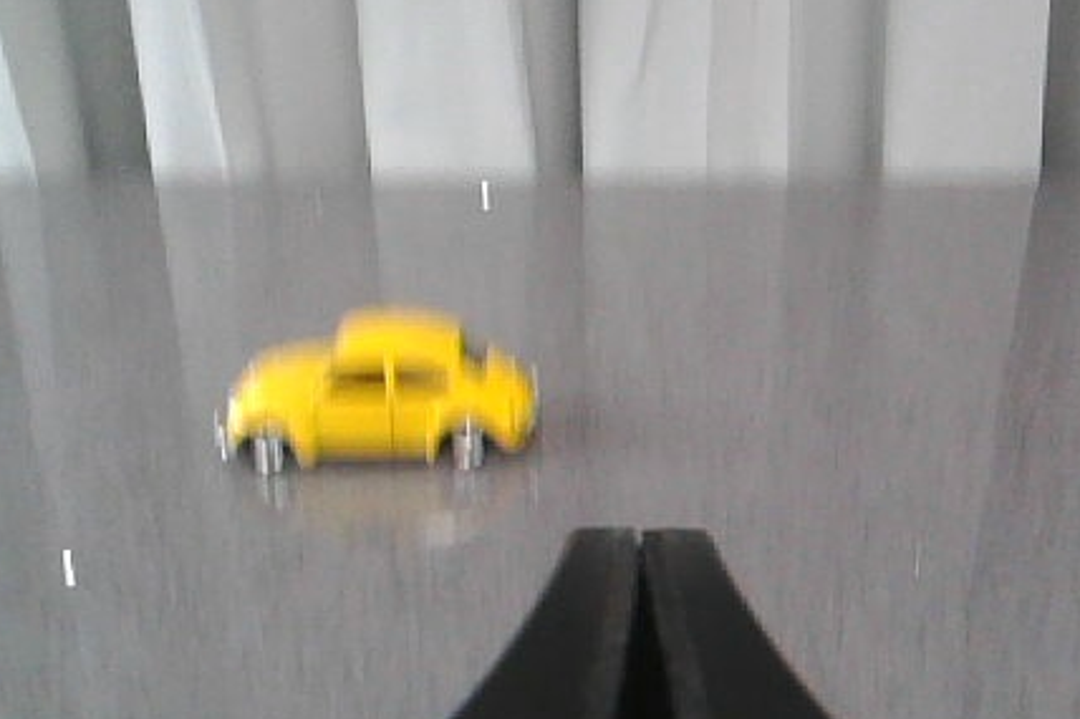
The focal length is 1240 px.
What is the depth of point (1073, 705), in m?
0.315
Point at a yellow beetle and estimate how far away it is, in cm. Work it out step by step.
Position in the image: (382, 399)
Opposite edges: (231, 395), (536, 384)
Span in pixels = sqrt((536 - 231)^2 + (395 - 384)^2) = 305 px
Physical span ≈ 10.6 cm
Distance from the camera = focal length * physical span / span in pixels = 1240 * 10.6 / 305 = 43.1 cm
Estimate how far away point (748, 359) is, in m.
0.514
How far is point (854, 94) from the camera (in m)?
0.755
